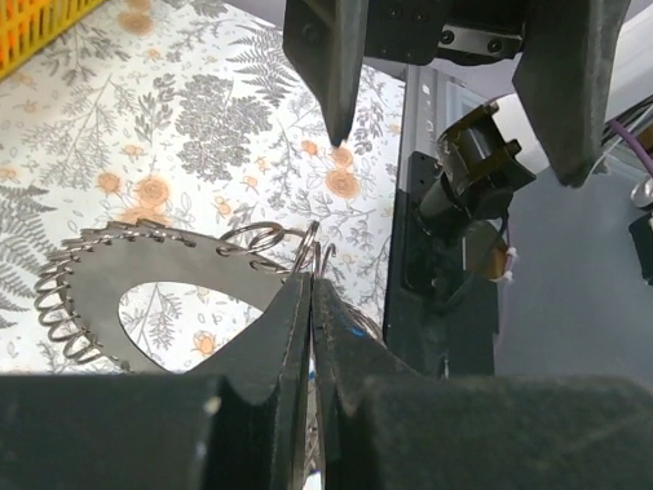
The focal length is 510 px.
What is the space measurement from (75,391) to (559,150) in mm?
152

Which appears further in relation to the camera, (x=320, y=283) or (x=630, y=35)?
(x=630, y=35)

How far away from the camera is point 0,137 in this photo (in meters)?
0.433

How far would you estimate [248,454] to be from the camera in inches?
1.75

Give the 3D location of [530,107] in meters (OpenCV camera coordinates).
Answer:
(0.071, -0.048, 0.176)

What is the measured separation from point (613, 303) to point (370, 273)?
1.107 ft

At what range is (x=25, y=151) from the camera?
17.10 inches

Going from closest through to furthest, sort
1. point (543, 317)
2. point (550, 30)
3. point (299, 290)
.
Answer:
point (299, 290), point (550, 30), point (543, 317)

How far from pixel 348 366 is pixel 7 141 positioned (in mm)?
464

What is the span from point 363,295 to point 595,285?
13.03 inches

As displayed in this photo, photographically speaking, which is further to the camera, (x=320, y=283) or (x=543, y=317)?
(x=543, y=317)

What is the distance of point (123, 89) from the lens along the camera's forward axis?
1.681 ft

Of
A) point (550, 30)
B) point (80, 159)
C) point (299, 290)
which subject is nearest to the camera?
point (299, 290)

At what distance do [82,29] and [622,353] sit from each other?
27.89 inches

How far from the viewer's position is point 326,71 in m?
0.166

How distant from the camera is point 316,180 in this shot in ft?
1.801

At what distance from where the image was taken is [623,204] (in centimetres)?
75.8

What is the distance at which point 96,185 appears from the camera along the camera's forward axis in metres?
0.445

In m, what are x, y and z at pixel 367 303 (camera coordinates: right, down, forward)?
(0.039, 0.055, 0.491)

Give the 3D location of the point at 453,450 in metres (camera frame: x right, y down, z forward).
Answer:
(0.008, 0.013, 0.032)

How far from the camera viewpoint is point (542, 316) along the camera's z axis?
572 millimetres

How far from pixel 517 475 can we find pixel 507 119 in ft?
1.537

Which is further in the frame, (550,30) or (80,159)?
(80,159)
